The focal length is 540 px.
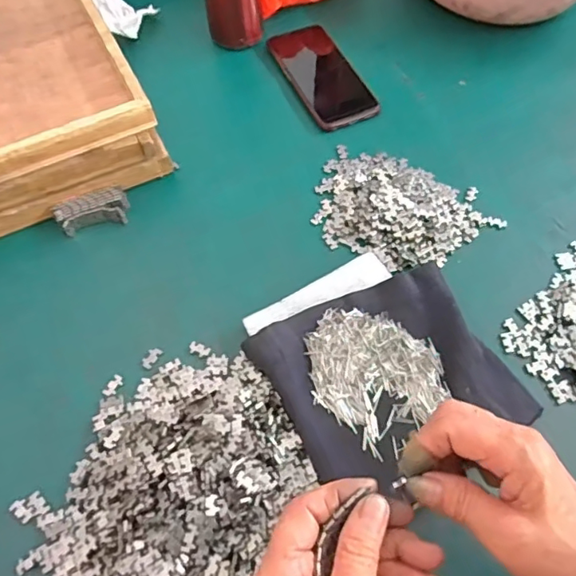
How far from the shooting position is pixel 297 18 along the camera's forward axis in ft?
2.242

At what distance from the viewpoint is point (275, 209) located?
54.6cm

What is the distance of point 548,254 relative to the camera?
501 millimetres

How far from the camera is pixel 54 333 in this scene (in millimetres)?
494

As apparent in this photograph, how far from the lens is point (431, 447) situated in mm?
301

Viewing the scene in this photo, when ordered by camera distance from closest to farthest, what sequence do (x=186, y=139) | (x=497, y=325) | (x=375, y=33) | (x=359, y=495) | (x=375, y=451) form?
(x=359, y=495), (x=375, y=451), (x=497, y=325), (x=186, y=139), (x=375, y=33)

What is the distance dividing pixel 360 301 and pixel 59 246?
28.8cm

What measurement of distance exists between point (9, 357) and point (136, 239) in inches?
5.78

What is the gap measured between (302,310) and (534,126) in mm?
366

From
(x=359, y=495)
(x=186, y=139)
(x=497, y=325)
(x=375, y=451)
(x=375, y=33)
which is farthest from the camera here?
(x=375, y=33)

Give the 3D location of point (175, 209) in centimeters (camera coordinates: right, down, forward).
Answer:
(-11.1, -7.9, 55.1)

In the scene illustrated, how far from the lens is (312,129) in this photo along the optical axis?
589 mm

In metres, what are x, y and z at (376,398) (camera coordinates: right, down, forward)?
(0.072, 0.087, 0.430)

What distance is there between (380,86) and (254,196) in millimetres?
209

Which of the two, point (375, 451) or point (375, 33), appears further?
point (375, 33)

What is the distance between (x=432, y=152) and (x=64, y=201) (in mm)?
376

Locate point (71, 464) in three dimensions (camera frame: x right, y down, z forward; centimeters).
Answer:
(-16.2, 13.3, 43.5)

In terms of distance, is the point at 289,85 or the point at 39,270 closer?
the point at 39,270

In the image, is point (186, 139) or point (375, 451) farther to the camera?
point (186, 139)

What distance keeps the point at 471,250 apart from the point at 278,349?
0.694 feet

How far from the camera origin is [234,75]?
63.8 cm

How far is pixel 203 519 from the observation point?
1.279ft

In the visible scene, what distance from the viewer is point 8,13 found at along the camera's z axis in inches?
23.45
